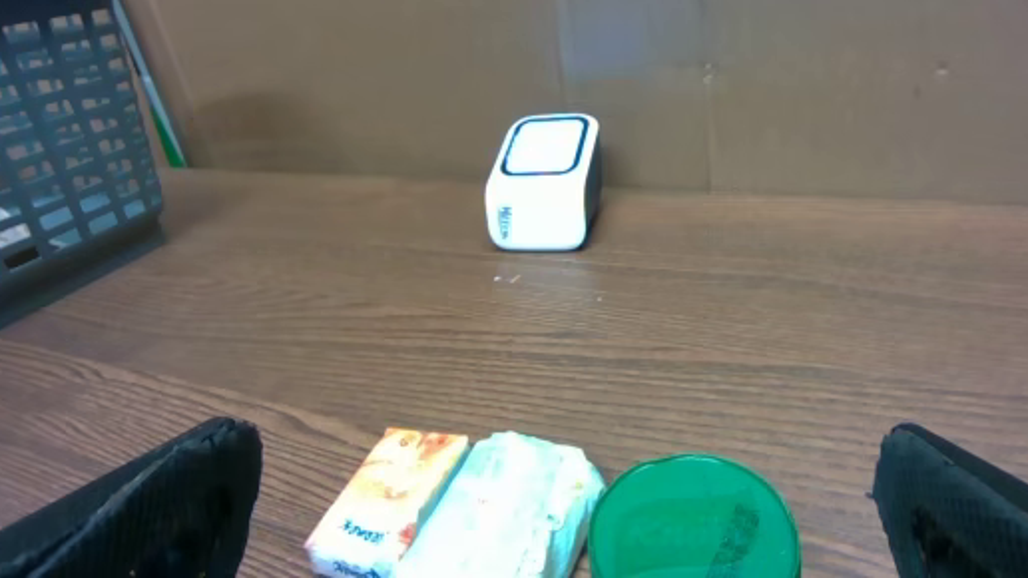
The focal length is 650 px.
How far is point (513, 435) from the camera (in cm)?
32.5
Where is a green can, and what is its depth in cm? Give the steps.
Location: (692, 519)
Endpoints: (594, 516), (791, 516)
Size in the image = 791 - 594 = 197 px
Actual size ~ 6.2 cm
Depth = focal length * actual size / size in the image = 650 * 6.2 / 197 = 20.5 cm
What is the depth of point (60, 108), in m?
0.574
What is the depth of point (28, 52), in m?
0.544
